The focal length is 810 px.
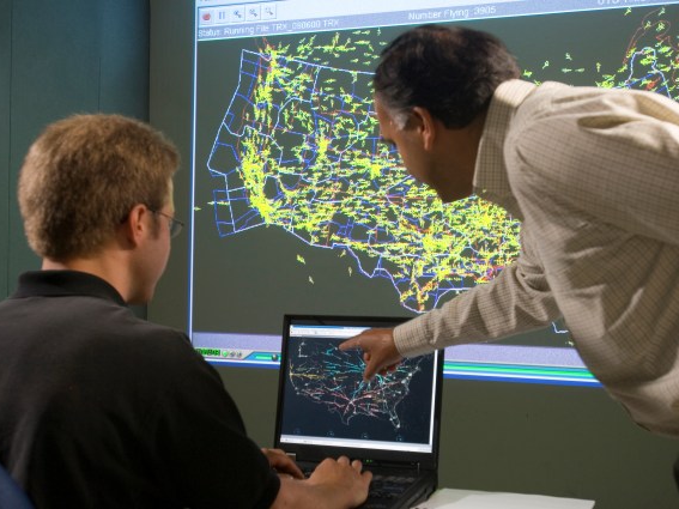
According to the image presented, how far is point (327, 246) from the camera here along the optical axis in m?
3.25

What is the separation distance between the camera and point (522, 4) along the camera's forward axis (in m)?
2.99

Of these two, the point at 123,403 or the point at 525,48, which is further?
the point at 525,48

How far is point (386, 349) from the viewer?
186cm

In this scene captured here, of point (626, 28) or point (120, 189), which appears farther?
point (626, 28)

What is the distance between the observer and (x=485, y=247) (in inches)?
120

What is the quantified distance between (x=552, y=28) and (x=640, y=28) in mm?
303

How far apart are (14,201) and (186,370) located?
198 cm

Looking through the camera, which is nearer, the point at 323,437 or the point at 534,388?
the point at 323,437

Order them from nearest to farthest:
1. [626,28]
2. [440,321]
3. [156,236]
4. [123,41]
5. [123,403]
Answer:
[123,403]
[156,236]
[440,321]
[626,28]
[123,41]

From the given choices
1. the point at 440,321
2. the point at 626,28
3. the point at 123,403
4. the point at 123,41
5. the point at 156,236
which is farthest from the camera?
the point at 123,41

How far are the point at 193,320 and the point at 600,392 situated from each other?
1.65 meters

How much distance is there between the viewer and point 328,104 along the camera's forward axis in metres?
3.26

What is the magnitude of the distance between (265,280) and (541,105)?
2.21m

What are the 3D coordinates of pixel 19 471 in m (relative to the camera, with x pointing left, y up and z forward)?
(0.44, -0.30, 1.12)

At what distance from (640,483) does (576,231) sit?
1.95 meters

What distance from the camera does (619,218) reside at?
117cm

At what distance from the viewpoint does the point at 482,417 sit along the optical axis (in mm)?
3048

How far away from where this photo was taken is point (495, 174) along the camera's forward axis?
4.72 feet

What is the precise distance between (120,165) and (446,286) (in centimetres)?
193

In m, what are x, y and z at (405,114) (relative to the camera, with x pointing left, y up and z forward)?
(-0.12, 0.26, 1.51)

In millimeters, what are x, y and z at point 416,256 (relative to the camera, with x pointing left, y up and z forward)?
(-294, -9, 3124)

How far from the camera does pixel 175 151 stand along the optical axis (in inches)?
56.0
